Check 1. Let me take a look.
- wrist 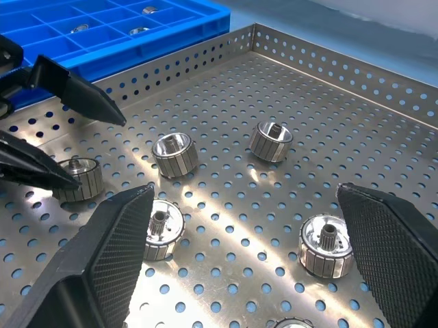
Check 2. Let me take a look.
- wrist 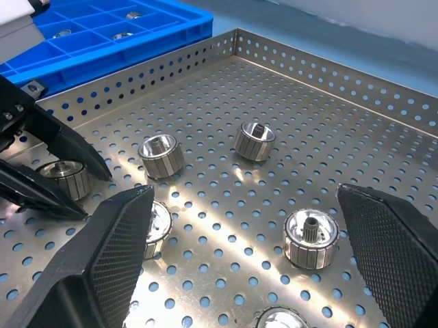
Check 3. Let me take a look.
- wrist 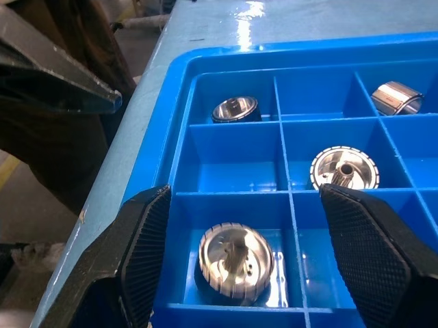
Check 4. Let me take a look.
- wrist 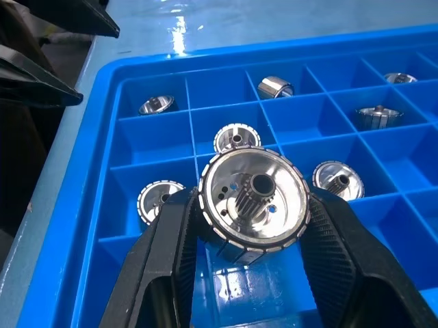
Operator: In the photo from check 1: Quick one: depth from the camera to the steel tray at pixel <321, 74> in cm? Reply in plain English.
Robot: I'd say 39.1 centimetres.
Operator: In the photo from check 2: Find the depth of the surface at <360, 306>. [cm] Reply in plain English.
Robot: 18.6 centimetres.
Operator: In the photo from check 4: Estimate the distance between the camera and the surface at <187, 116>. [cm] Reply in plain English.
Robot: Maybe 19.1 centimetres.
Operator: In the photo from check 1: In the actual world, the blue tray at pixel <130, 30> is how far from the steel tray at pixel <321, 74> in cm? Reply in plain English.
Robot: They're about 29.7 centimetres apart.
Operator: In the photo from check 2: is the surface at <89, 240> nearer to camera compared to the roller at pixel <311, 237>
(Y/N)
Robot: Y
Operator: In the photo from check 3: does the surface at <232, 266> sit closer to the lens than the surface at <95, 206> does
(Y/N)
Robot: Y
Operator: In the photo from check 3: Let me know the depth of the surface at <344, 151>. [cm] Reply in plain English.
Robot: That's 15.9 centimetres.
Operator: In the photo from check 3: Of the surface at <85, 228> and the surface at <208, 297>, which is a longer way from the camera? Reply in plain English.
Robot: The surface at <85, 228> is farther.
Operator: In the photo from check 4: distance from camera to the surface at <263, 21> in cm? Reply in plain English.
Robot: Roughly 40.1 centimetres from the viewpoint.
